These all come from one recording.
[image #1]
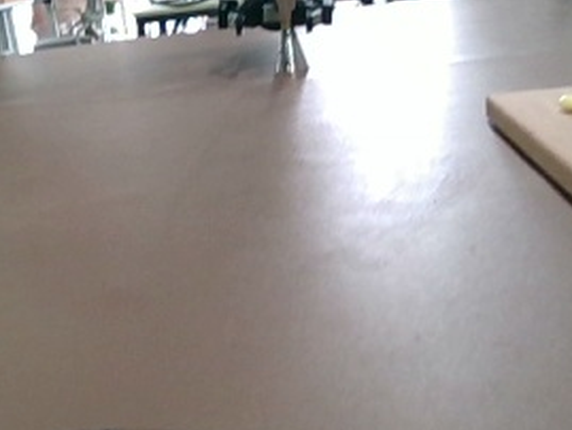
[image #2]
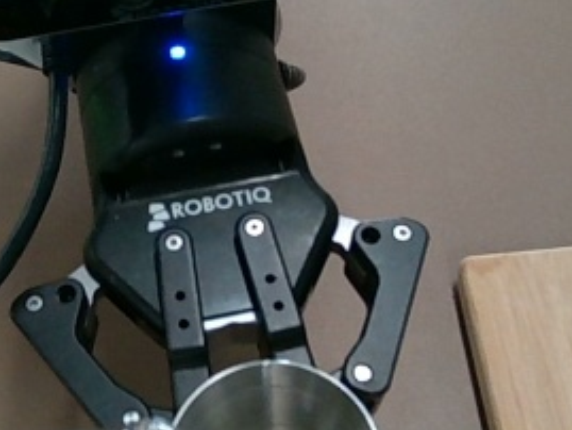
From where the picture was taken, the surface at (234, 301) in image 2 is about 22.3 cm away.
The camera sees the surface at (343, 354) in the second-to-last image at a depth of 30.5 cm.
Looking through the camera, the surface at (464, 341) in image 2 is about 36.4 cm away.
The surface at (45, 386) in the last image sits 36.5 cm from the camera.
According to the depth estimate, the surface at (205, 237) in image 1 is 44.2 cm from the camera.
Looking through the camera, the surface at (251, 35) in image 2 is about 24.6 cm away.
